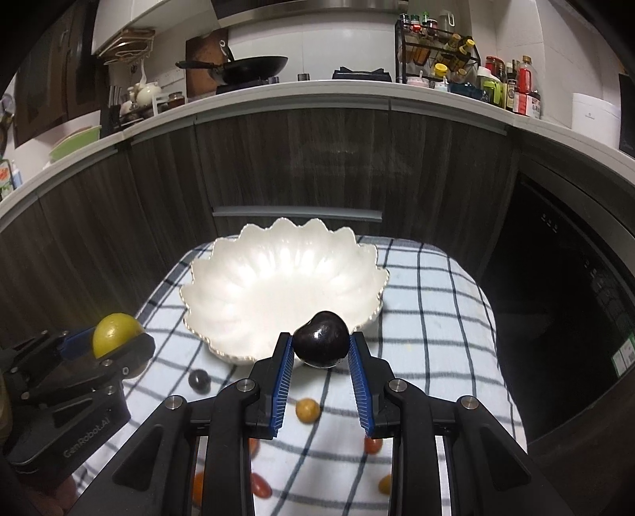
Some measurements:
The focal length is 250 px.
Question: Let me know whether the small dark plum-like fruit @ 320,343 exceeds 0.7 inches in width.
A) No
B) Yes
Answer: B

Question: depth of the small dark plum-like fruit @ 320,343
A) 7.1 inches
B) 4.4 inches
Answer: B

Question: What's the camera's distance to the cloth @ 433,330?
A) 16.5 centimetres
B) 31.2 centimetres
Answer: B

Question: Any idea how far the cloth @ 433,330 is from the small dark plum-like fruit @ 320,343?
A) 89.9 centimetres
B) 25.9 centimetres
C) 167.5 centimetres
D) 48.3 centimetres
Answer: B

